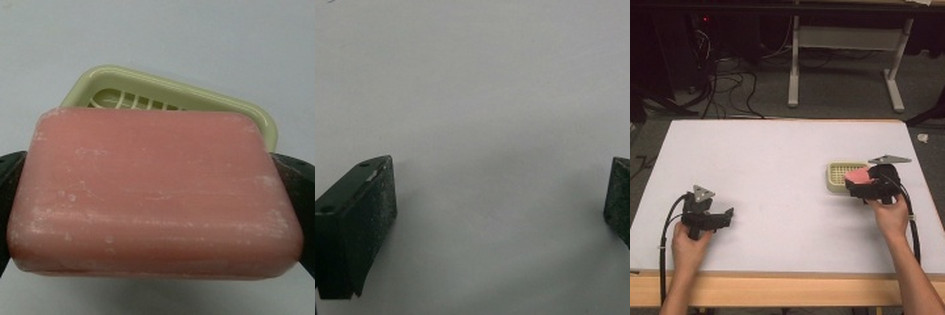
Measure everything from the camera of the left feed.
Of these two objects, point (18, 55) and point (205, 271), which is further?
point (18, 55)

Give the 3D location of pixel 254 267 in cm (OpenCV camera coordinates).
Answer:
(2.3, 2.6, 7.1)

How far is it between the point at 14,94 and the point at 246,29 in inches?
7.96

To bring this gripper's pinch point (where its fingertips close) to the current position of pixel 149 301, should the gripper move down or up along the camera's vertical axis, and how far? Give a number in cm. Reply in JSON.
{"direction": "down", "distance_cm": 6.7}

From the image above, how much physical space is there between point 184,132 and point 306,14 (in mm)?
250

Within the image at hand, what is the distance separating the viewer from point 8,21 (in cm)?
25.2

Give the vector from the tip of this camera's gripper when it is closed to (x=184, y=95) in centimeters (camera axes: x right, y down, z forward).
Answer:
(2.1, -4.4, 6.3)

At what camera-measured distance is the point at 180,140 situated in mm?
86

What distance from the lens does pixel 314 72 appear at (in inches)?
9.24

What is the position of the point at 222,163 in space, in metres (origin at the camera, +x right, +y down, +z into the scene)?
(0.018, 0.002, 0.082)

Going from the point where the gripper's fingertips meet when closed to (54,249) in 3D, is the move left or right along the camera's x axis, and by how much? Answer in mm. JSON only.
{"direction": "left", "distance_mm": 18}

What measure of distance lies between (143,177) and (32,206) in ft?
0.096

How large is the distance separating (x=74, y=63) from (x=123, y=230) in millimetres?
197

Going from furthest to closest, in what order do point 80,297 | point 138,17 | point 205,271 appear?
point 138,17, point 80,297, point 205,271

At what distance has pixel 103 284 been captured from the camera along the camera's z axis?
0.147 metres

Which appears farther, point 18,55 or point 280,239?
point 18,55

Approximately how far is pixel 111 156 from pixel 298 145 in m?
0.160

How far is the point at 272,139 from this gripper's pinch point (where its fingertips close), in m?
0.083

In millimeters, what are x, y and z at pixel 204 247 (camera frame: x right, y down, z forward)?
(11, 21, 68)

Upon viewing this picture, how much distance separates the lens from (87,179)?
0.074 metres

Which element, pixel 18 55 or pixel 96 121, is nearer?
pixel 96 121

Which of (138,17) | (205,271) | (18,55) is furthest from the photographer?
(138,17)

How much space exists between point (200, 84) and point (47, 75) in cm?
12.0

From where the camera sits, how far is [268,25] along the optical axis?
26.2cm

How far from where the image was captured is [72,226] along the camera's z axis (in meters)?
0.065

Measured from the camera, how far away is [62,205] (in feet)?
0.221

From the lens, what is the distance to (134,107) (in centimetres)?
18.9
